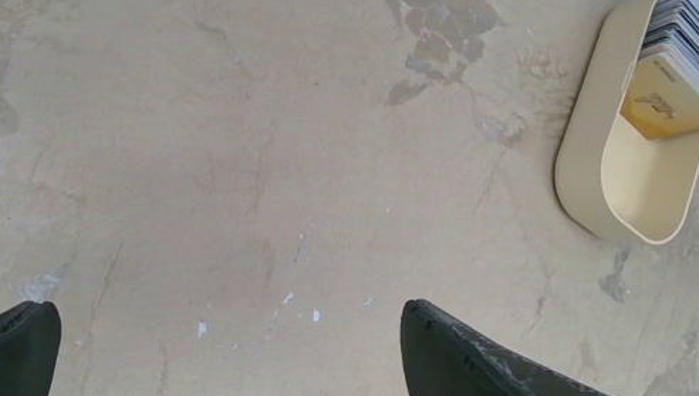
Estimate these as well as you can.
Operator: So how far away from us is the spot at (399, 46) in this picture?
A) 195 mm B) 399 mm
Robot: B
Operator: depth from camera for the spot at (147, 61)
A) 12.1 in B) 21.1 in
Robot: A
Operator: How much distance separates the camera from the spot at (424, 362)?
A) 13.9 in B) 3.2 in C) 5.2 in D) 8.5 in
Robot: C
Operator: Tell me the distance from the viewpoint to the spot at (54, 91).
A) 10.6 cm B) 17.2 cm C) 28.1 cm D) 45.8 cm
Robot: C
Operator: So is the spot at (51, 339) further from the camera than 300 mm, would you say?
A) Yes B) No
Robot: B
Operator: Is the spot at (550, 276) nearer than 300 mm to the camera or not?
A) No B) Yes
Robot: A
